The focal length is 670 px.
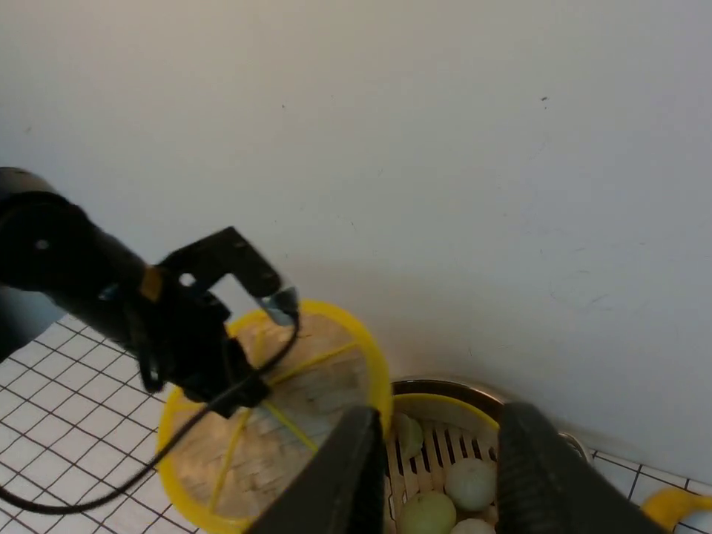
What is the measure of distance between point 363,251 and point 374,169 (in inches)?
4.32

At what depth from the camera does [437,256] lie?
68.8 cm

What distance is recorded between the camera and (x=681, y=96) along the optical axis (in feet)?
1.56

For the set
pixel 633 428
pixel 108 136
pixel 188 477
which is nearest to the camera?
pixel 188 477

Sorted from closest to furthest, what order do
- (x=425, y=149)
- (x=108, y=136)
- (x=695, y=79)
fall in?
(x=695, y=79), (x=425, y=149), (x=108, y=136)

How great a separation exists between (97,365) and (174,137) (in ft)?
1.25

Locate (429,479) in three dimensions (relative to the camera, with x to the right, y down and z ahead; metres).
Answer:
(0.073, 0.212, 0.663)

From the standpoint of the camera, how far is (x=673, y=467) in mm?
684

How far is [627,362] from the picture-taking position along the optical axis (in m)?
0.64

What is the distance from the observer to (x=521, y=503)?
9.6 centimetres

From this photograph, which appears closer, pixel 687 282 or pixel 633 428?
pixel 687 282

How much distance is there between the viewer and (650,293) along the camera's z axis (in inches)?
22.94

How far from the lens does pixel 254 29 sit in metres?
0.64

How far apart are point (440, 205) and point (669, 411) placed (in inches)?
12.08

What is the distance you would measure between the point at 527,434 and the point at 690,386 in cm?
60.1

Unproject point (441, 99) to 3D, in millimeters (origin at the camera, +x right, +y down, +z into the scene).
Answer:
(74, -145, 580)

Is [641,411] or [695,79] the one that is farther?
[641,411]

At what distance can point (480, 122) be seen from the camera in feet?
1.88

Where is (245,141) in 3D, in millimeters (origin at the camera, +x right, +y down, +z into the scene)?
(-117, -134, 733)

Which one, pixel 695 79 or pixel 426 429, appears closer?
pixel 695 79

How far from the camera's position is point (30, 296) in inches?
48.66

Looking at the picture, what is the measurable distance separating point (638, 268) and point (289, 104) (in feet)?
1.20

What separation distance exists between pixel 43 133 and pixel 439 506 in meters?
0.69
